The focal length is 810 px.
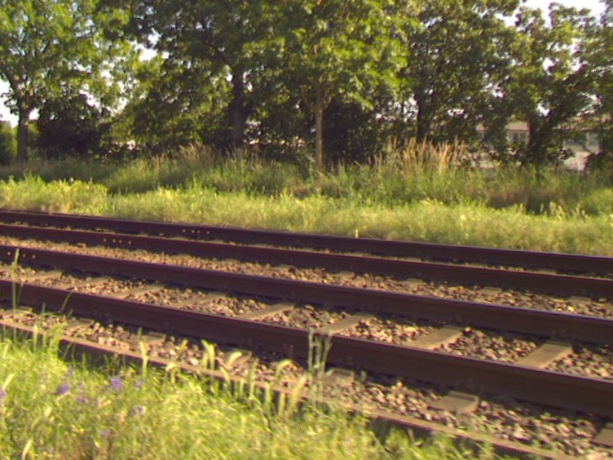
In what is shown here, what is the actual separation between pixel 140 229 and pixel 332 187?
8716mm

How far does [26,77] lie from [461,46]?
18.7 metres

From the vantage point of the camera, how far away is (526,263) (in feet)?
28.9

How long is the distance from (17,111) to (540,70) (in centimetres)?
2130

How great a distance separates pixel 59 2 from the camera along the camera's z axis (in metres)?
33.3

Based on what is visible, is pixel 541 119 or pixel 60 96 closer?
pixel 541 119

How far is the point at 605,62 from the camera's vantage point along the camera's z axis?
26.0 meters

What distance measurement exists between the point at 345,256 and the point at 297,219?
2436 mm

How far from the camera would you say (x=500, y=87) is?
26.1m

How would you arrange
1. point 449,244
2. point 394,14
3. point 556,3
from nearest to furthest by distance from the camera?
point 449,244
point 394,14
point 556,3

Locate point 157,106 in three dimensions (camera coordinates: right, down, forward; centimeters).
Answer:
(-645, -515, 3451)

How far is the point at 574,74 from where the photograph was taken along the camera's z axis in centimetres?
2642

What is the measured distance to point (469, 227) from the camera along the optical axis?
10316 millimetres

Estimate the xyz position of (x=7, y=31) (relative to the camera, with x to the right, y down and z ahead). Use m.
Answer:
(-11.65, -7.46, 29.93)

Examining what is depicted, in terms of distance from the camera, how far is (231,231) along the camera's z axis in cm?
1080

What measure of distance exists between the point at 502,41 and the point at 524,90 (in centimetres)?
164

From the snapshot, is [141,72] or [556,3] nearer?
[556,3]

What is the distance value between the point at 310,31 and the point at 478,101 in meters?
8.12

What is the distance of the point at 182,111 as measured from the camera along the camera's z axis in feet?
114

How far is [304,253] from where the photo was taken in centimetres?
842

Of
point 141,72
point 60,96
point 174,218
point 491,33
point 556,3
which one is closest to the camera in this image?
point 174,218

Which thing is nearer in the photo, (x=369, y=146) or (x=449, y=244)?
(x=449, y=244)

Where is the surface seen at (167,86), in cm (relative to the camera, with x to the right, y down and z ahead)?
(-604, -600, 3456)
